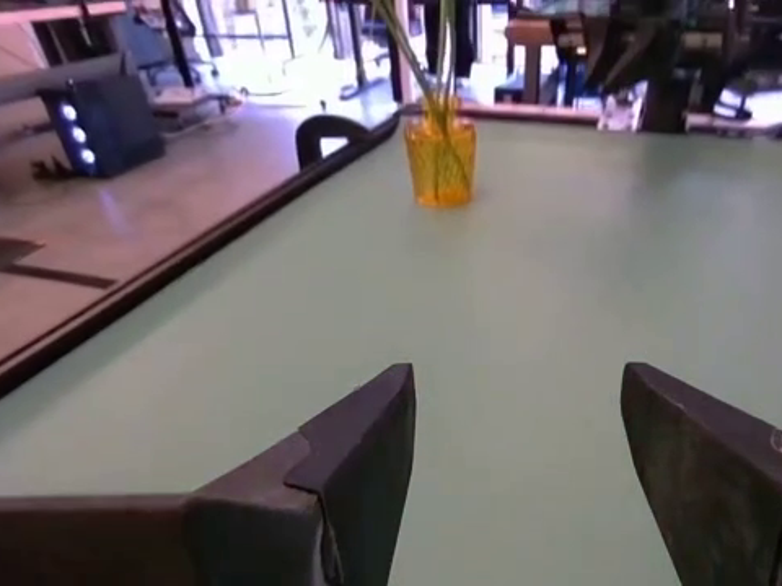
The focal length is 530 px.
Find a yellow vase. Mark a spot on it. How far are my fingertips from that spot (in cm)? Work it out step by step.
Where the fingertips would meet: pixel (519, 390), depth ≈ 11.0 cm
Yellow vase: pixel (440, 152), depth ≈ 50.3 cm
Ahead = object depth - fingertip depth = 50.3 - 11.0 = 39.3 cm
Right of the fingertips ≈ -3.8 cm
Down from the fingertips ≈ -15.8 cm
Distance = √(ahead² + right² + down²) = √(39.3² + (-3.8)² + (-15.8)²) = 42.5 cm
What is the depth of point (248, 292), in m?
0.41
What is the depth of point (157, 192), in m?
2.77
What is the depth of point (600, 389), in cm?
30.6
